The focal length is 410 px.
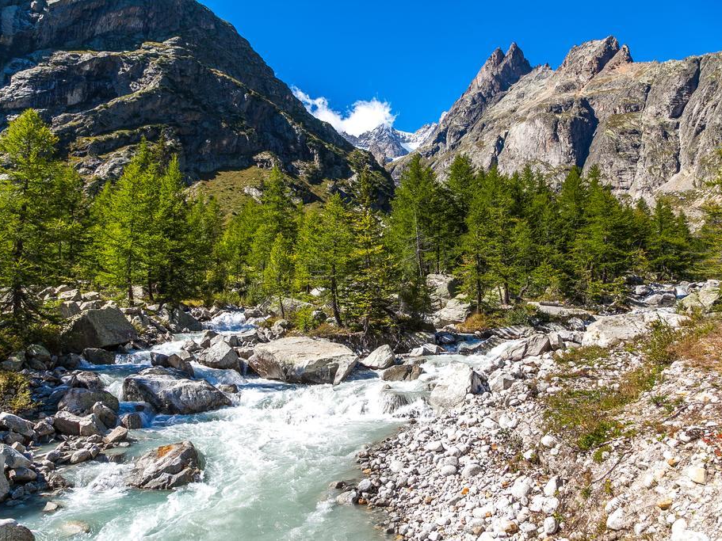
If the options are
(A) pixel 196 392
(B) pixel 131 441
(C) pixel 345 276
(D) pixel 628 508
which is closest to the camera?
(D) pixel 628 508

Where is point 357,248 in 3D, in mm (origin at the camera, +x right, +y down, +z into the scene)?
(-316, -1580, 28867)

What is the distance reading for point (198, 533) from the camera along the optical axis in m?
9.13

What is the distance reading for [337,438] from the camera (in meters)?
14.4

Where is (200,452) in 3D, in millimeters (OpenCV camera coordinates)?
(-5178, 5851, 12864)

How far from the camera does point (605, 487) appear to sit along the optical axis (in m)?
7.78

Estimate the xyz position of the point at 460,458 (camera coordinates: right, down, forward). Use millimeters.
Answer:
(2591, 4939, 10792)

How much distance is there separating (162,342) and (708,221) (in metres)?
37.3

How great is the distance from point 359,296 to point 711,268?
26.1m

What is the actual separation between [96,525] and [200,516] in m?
2.28

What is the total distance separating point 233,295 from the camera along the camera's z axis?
49.8 metres

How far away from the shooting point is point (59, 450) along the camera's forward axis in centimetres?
1183

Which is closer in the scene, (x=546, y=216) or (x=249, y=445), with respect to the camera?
(x=249, y=445)

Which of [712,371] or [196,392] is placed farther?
[196,392]

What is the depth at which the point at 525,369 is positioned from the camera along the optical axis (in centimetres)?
1578

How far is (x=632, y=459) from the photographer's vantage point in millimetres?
8005

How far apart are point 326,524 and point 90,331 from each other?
18.3 meters

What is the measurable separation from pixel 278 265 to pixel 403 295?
1245 cm

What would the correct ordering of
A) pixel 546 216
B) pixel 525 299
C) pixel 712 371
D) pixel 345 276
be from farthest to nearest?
pixel 546 216, pixel 525 299, pixel 345 276, pixel 712 371

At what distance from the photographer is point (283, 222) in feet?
172

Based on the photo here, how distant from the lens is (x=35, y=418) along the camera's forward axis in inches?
538

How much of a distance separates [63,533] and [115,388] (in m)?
8.86

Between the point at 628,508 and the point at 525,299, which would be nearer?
the point at 628,508
